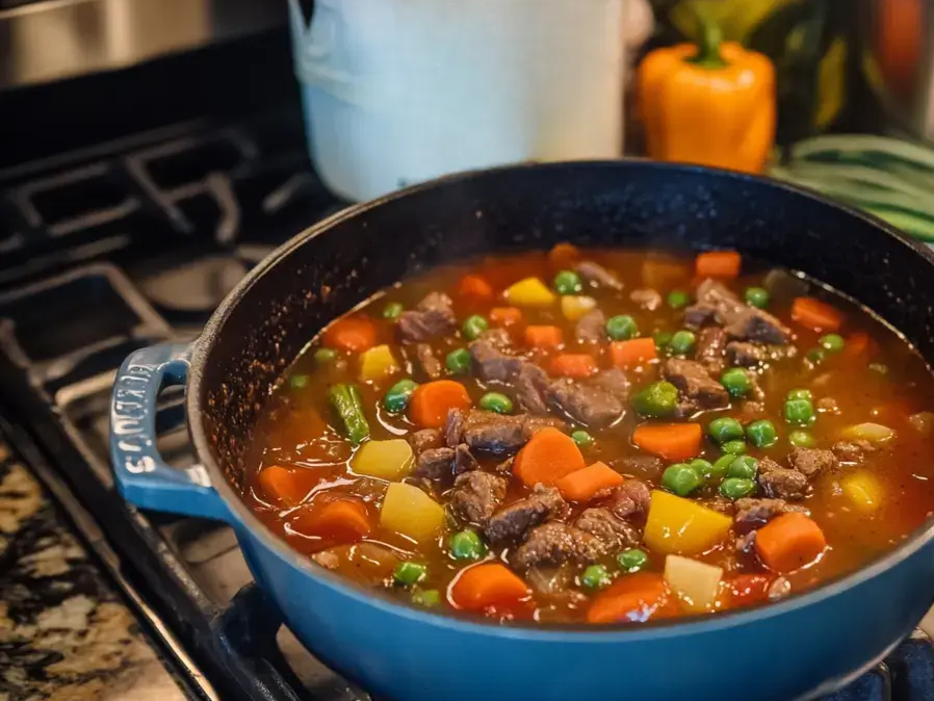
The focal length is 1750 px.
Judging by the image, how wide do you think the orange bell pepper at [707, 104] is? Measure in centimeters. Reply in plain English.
To grasp the orange bell pepper at [707, 104], the gripper must open about 7.5 cm.
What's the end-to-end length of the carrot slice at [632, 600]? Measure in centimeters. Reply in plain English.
At full length, the carrot slice at [632, 600] measures close to 2.9 cm.
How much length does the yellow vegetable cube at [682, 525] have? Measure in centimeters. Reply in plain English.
The length of the yellow vegetable cube at [682, 525] is about 2.9 cm.
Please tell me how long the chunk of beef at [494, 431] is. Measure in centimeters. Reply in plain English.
From one end to the other, the chunk of beef at [494, 431] is roughly 4.4 cm.
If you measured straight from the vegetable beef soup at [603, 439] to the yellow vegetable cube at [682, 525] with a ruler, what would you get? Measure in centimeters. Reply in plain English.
The yellow vegetable cube at [682, 525] lies at a distance from the vegetable beef soup at [603, 439] of about 6.5 cm.
